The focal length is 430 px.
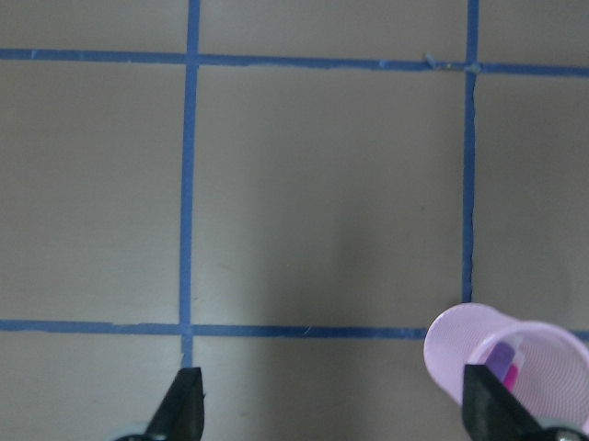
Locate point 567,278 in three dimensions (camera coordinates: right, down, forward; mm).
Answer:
(235, 49, 371)

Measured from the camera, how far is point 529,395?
12.47 inches

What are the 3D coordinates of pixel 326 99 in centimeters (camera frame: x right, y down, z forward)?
(2.6, -10.8, 37.5)

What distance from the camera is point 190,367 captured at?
1.225ft

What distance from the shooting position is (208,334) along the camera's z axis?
36.9 cm

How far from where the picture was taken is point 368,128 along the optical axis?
37.5 centimetres

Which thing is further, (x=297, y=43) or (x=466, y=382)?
(x=297, y=43)

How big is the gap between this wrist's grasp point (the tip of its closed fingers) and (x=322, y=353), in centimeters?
21.6

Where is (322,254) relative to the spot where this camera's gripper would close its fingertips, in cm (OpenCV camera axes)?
(1.0, -2.9, 21.1)

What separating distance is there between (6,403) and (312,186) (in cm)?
32.4

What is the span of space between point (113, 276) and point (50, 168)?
11.0 centimetres

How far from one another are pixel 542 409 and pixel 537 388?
0.016 meters

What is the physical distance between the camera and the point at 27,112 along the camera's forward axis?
0.374m

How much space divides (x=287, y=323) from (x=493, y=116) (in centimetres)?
25.7

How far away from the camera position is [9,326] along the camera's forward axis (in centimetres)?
36.8

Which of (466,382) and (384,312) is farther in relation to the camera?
(384,312)

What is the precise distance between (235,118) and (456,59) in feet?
0.664

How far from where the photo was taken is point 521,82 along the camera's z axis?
1.235ft

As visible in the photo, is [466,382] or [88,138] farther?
[88,138]

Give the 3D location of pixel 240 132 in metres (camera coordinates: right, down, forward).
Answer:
(-0.049, -0.079, 0.374)

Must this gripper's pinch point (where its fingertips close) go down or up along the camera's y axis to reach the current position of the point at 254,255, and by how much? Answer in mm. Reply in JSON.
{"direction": "up", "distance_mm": 28}

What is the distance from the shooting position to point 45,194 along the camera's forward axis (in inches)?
14.64

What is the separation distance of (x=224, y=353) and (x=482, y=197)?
0.262 meters

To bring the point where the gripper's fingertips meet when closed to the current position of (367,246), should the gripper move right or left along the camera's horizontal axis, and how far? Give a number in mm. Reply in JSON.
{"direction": "right", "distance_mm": 49}

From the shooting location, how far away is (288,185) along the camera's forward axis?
37.3 centimetres
